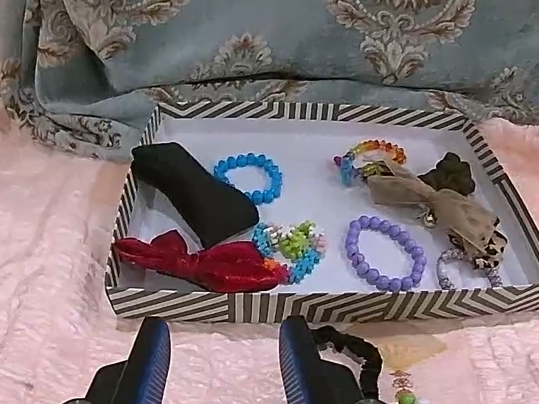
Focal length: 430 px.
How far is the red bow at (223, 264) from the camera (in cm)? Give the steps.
Actual span ≈ 11.8 cm
Edge pixels: (114, 249), (287, 274)
Apparent span = √((287 - 114)² + (274 - 249)²) = 175 px
Depth = focal length · actual span / apparent span = 430 · 11.8 / 175 = 29.0 cm
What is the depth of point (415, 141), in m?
0.42
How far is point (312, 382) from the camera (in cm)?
8.8
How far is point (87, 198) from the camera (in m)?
0.38
